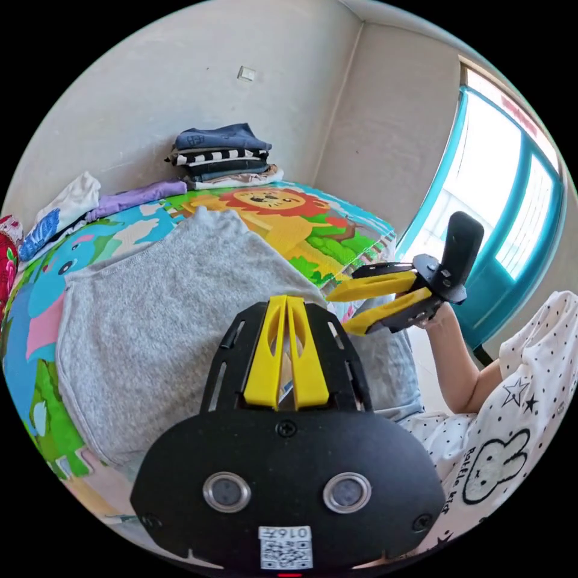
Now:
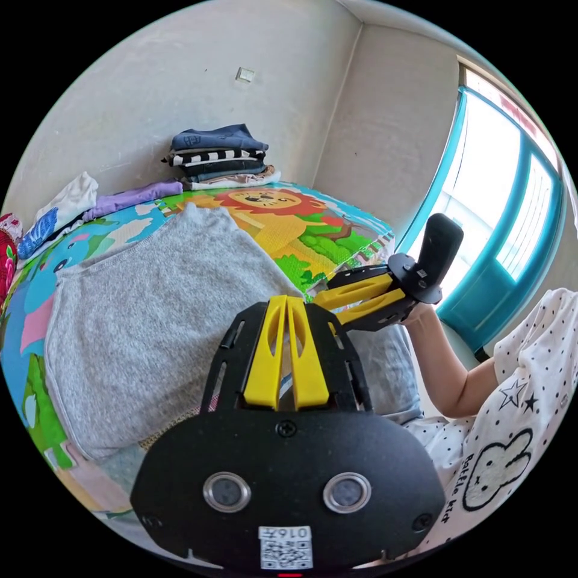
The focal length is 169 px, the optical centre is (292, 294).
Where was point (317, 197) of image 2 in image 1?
[320, 197]
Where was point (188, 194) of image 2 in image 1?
[192, 194]
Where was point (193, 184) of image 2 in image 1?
[197, 184]
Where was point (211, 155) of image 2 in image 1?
[214, 154]
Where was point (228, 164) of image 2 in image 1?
[232, 163]
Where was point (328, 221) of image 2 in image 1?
[332, 222]
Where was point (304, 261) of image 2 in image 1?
[312, 262]
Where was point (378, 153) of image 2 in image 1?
[379, 152]
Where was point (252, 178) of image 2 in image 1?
[255, 177]
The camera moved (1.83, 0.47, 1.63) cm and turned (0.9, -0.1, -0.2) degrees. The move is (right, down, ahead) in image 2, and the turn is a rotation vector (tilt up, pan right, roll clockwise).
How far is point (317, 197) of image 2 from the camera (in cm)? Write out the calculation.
In image 1: (320, 197)
Lens distortion: too large to triangulate
Depth by eye ~ 75.4 cm
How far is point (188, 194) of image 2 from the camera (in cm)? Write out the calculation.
In image 1: (192, 194)
Lens distortion: too large to triangulate
Depth by eye ~ 55.0 cm
